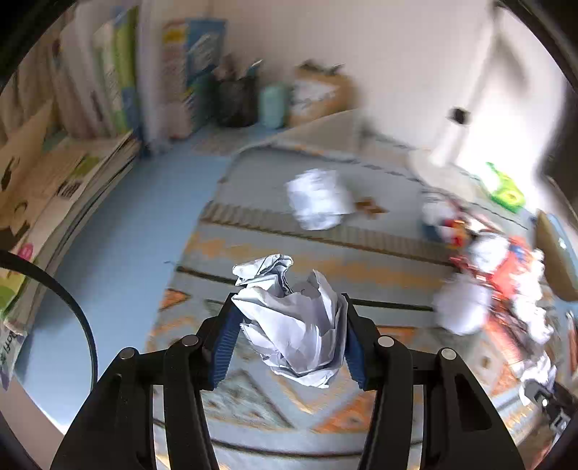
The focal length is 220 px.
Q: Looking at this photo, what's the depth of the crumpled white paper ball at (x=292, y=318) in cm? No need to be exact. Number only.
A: 9
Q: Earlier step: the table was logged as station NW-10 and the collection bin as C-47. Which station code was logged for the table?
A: The table was logged as station NW-10.
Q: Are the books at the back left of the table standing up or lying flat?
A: The books at the back left are standing upright.
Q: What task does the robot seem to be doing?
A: clearing up crumpled paper
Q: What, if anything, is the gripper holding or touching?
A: The gripper is holding a crumpled ball of white paper.
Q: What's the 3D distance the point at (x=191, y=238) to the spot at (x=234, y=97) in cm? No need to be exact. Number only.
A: 27
